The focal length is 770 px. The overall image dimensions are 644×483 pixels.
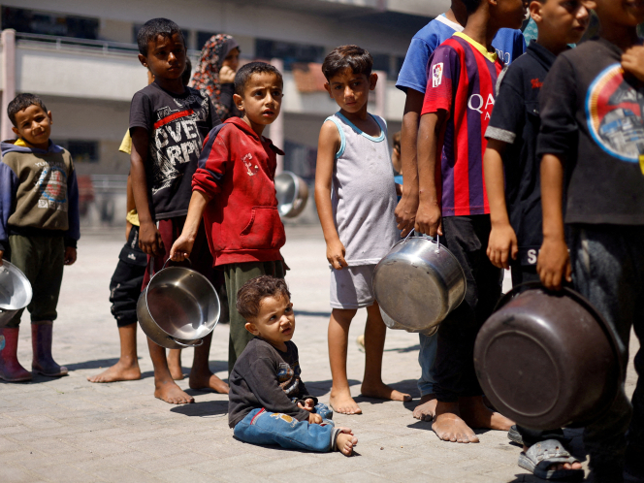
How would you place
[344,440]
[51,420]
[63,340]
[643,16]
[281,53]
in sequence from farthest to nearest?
[281,53] → [63,340] → [51,420] → [344,440] → [643,16]

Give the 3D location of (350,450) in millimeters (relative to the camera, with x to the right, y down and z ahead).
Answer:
(124, 907, 3340)

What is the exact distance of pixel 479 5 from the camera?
3715mm

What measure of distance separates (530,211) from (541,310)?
0.62 meters

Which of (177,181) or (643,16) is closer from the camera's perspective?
(643,16)

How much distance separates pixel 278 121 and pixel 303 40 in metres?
5.14

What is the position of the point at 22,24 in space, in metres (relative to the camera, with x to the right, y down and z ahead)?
(-10.74, -7.78, 27.61)

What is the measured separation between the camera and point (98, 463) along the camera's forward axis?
3.27 meters

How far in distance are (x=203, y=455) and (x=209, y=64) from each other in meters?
3.46

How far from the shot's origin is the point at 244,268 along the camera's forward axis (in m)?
4.12

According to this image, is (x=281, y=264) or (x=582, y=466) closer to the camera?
(x=582, y=466)

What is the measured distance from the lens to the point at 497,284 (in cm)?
374

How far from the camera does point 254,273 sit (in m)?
4.12

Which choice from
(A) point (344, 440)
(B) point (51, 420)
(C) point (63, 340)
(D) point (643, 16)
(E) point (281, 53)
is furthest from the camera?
(E) point (281, 53)

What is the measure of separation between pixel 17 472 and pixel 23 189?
2.53 m

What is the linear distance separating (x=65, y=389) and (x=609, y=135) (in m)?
3.58

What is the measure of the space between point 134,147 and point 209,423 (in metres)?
1.65

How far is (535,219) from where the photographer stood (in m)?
3.09

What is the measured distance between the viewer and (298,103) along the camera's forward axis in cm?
3209

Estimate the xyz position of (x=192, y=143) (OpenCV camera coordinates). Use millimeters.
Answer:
(-777, -591, 4619)

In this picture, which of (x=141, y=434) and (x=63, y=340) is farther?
(x=63, y=340)

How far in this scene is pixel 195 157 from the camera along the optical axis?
4.63m

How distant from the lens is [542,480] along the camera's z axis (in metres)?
3.01
